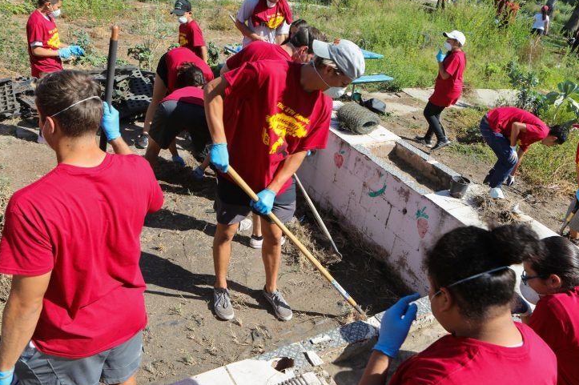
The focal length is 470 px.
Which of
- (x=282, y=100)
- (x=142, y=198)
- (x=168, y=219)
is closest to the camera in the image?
(x=142, y=198)

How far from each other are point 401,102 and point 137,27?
19.7 ft

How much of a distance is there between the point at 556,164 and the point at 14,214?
670cm

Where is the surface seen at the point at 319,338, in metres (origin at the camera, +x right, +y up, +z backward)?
(0.16, -0.79, -2.54)

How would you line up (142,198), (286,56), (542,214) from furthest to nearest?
(542,214) > (286,56) > (142,198)

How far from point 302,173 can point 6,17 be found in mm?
7168

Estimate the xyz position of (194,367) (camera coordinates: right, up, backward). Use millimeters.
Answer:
(-637, -1174, -3166)

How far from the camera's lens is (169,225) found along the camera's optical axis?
4.54 meters

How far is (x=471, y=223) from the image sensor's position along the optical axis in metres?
3.72

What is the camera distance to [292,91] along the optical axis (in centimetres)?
292

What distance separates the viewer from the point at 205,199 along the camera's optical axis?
501 cm

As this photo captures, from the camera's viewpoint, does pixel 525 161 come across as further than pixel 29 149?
Yes

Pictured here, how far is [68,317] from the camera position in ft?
5.81

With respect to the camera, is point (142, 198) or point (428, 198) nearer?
point (142, 198)

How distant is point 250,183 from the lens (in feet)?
10.4

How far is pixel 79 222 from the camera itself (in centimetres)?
163

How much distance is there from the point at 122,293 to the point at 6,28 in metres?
8.50

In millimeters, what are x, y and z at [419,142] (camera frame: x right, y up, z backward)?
(1885, 720, -6825)

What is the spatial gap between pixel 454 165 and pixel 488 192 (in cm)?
236

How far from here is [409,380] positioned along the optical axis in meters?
1.34

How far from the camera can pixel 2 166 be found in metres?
4.94

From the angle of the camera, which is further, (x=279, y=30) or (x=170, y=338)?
(x=279, y=30)

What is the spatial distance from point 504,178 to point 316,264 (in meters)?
3.13
